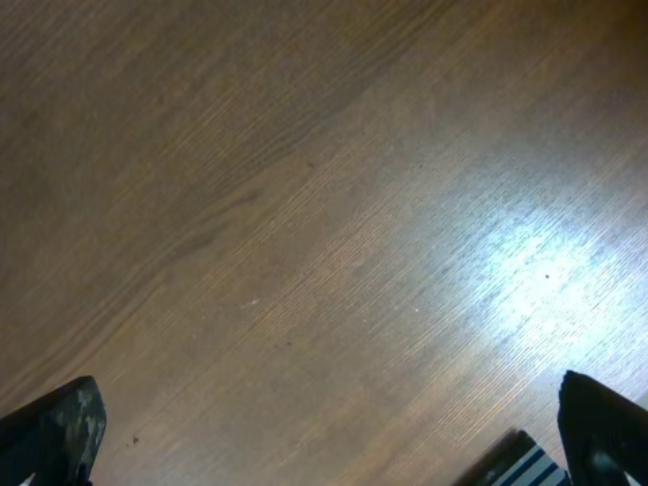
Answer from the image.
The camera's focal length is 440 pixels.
### Give me the difference in range between the spot at column 539, row 461 and the spot at column 205, row 66, the first being farther. Give it in metres.
Approx. 0.062 meters

### Distance from the spot at column 369, row 321 to the spot at column 539, row 461, in metres?
Approx. 0.197 meters

### How far does the spot at column 205, row 66 sit from the spot at column 627, row 261, in metres?
Approx. 0.389 meters

### Is the spot at column 220, row 227 at less than 0.1 meters from the camera? Write 1 for yes and 0 for no.
0

### Is the spot at column 562, row 135 more than 0.9 meters from where the picture was taken? Write 1 for yes and 0 for no.
0

### I'd like the distance from the camera to the spot at column 627, row 261. Give it in metres.
Approx. 0.387 meters

### distance the spot at column 220, row 227 and the spot at column 369, row 123
Give it in metres.
Approx. 0.142 meters

